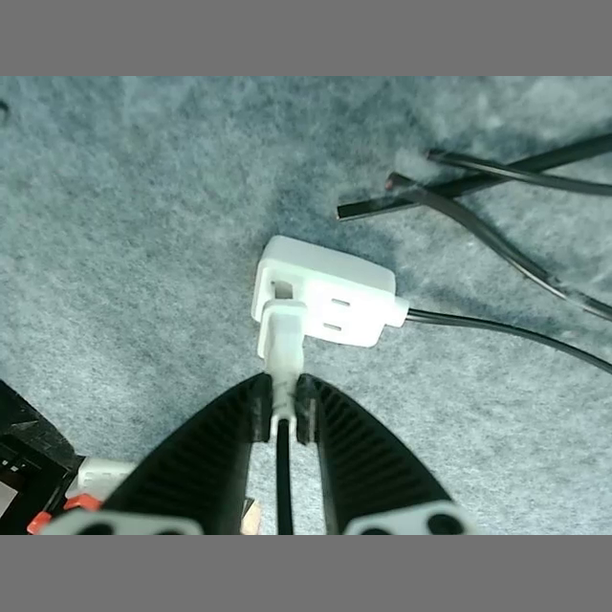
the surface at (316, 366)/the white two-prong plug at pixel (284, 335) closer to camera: the white two-prong plug at pixel (284, 335)
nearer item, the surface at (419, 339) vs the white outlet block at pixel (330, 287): the white outlet block at pixel (330, 287)
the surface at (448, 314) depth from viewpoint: 0.168 m
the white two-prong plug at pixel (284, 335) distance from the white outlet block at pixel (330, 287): 0.026 m
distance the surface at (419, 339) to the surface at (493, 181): 0.069 m
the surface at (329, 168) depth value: 0.141 m
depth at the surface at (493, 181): 0.135 m
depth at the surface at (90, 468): 0.241 m
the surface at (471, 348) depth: 0.178 m
